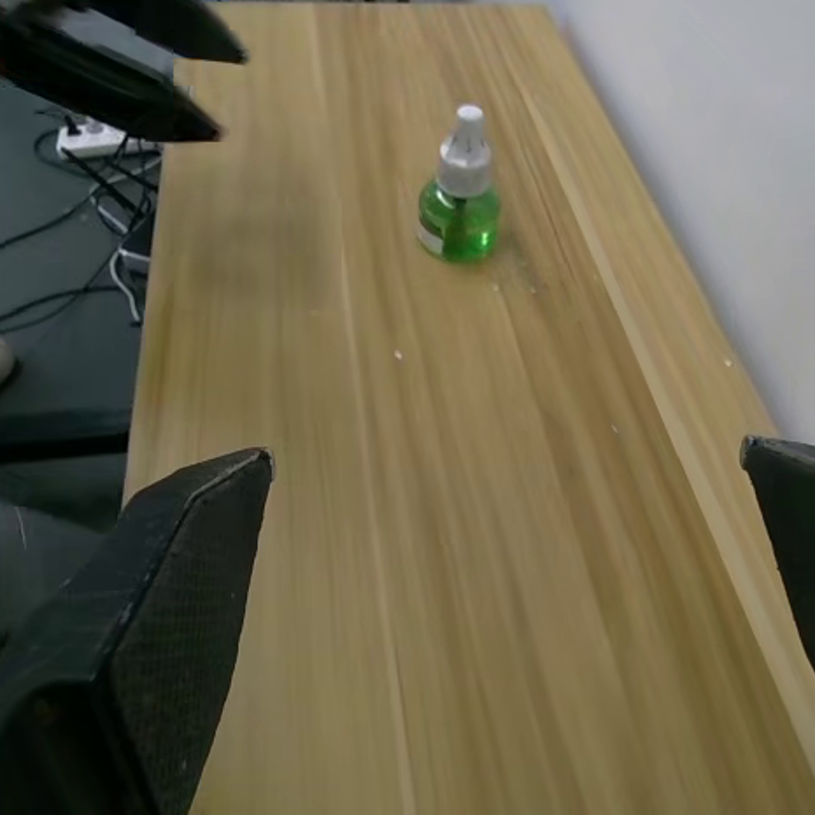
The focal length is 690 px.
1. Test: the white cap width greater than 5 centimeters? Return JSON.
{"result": false}
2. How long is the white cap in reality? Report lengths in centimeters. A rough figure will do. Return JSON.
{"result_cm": 5}
